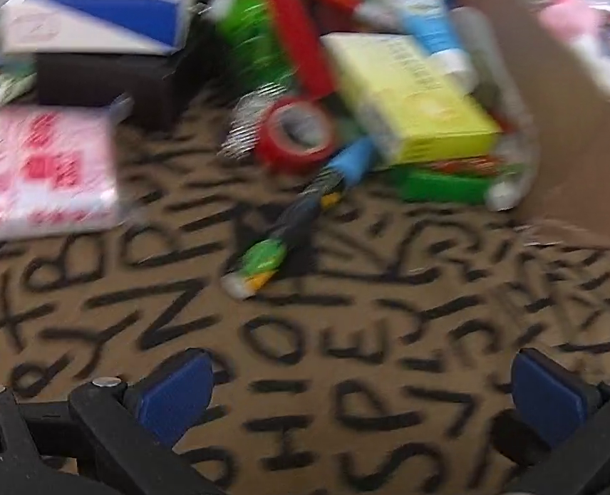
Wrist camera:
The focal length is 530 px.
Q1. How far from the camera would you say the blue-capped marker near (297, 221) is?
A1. 27.2cm.

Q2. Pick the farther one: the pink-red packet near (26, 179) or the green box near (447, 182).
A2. The green box.

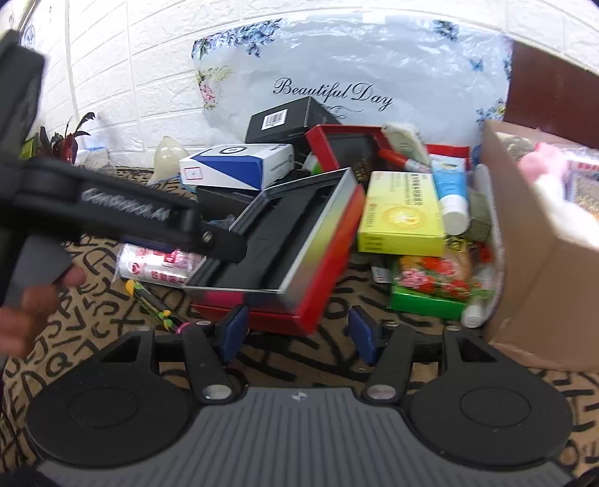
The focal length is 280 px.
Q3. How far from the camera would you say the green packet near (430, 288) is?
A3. 18.4cm.

